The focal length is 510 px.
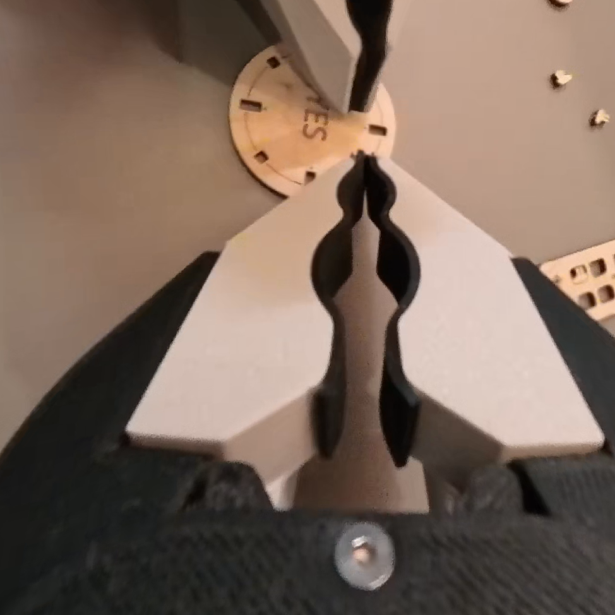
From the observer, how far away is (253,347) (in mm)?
81

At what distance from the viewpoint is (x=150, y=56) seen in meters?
0.143

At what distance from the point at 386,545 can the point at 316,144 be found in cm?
12.1

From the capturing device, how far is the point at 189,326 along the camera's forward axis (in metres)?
0.085

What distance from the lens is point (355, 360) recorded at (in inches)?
6.27

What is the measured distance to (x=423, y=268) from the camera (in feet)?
0.297

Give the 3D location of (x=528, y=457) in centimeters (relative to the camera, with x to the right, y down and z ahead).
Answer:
(2.8, 1.8, 6.5)

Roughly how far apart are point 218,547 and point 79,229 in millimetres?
109

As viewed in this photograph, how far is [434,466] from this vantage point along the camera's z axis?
0.079m

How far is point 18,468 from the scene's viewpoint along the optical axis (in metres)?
0.071

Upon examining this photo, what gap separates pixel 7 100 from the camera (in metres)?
0.137

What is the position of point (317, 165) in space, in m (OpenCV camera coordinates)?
(0.004, -0.045, 0.152)

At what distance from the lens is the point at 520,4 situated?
0.551 ft

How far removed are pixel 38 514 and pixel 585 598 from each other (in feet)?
0.189

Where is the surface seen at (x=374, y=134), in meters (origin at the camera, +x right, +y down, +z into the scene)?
(0.022, -0.057, 0.156)
